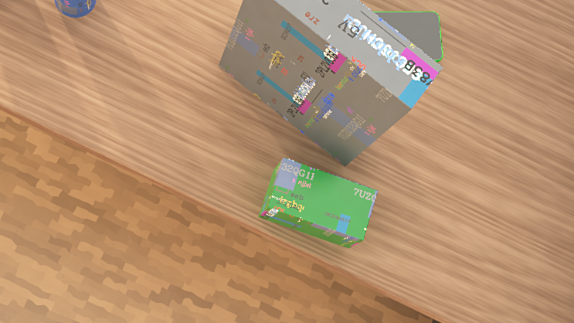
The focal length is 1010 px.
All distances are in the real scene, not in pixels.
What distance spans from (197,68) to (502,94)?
413 millimetres

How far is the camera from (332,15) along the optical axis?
103.4cm

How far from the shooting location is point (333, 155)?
130.1 centimetres

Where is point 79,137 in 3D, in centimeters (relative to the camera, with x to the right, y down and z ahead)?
(-25.8, -3.0, 125.4)

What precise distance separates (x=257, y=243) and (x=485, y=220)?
28.05 inches

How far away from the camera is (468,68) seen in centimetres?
136.8

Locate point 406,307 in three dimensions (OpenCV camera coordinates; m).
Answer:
(0.235, 0.288, 1.986)

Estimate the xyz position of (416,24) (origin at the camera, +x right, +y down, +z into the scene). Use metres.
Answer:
(0.174, -0.184, 1.358)

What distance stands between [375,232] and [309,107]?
0.198 m

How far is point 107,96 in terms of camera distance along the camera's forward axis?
127.1 cm

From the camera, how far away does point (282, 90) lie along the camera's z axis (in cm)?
122.7

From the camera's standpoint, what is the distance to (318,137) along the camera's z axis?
4.197ft

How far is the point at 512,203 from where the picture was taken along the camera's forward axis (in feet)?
4.392

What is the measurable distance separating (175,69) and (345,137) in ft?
0.799

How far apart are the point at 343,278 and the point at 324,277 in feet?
0.127

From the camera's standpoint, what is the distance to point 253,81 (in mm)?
1267

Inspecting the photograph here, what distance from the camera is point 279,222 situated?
4.154 ft
